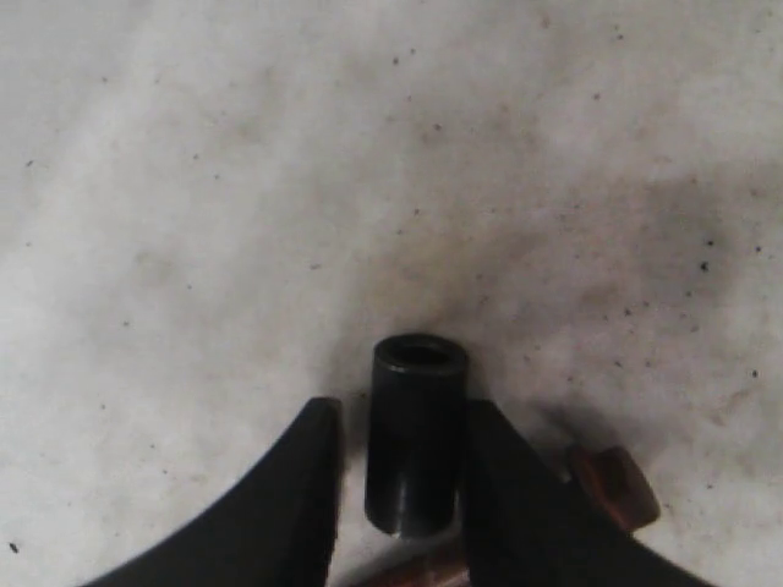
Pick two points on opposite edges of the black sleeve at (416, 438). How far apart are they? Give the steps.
True span: about 3.8 cm
Edge pixels: (412, 539), (422, 333)
Span in pixels = sqrt((422 - 412)^2 + (539 - 333)^2) = 206 px
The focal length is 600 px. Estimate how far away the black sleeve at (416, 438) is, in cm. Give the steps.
Depth = focal length * true span / span in pixels = 600 * 3.8 / 206 = 11.1 cm
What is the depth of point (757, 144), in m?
0.105
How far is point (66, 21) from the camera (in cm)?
11.2
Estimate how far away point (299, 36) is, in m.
0.109
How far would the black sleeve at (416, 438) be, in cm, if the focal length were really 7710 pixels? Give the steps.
Depth = focal length * true span / span in pixels = 7710 * 3.8 / 206 = 142.2 cm
